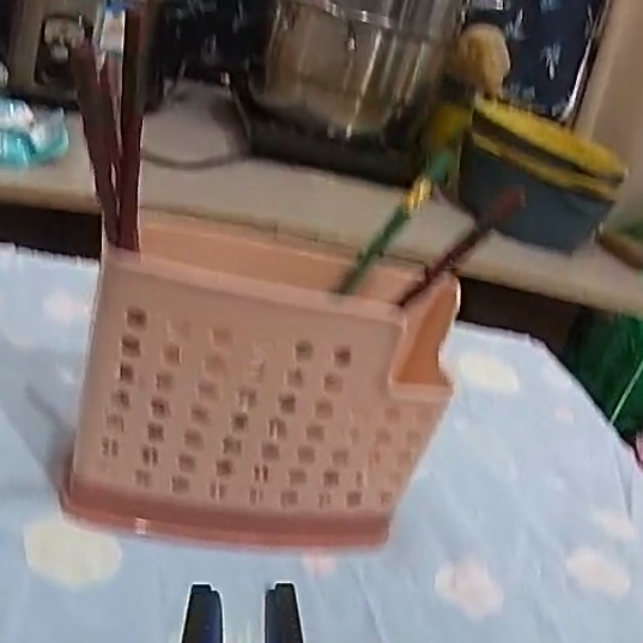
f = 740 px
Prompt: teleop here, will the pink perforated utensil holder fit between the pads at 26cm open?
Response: Yes

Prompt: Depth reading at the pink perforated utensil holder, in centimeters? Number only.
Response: 34.2

